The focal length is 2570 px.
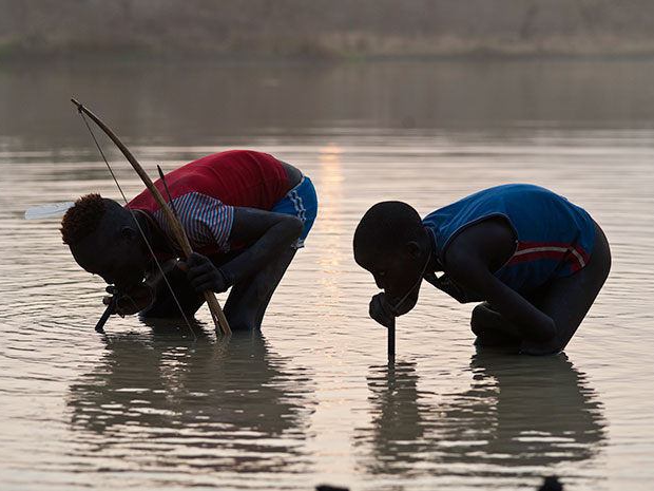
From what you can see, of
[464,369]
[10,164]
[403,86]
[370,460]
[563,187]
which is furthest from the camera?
[403,86]

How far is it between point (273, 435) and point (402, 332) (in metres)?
3.75

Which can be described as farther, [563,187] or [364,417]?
[563,187]

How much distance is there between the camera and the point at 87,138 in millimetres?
40668

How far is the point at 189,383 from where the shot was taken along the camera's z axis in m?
12.0

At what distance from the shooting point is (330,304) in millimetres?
15438

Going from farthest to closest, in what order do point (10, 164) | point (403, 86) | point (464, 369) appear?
point (403, 86) > point (10, 164) > point (464, 369)

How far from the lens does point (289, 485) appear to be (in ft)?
29.7

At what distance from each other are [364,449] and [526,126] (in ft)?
118

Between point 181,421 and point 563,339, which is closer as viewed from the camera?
point 181,421

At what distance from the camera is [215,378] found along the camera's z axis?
12216 millimetres

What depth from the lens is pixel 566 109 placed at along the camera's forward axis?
52621 mm

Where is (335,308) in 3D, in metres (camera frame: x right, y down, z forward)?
(0.05, 0.37, 15.20)

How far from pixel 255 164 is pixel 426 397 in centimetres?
306

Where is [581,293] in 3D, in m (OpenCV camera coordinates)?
(1.25, 0.23, 12.66)

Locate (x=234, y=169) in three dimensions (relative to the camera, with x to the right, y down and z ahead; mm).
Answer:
(-501, -412, 13943)

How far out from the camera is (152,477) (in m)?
9.20

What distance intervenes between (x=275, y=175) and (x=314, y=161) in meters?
18.3

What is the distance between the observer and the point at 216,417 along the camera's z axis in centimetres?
1081

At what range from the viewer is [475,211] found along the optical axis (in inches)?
479

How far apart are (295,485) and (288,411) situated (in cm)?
198

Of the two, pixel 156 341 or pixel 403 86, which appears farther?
pixel 403 86

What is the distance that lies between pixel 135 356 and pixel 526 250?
7.12ft
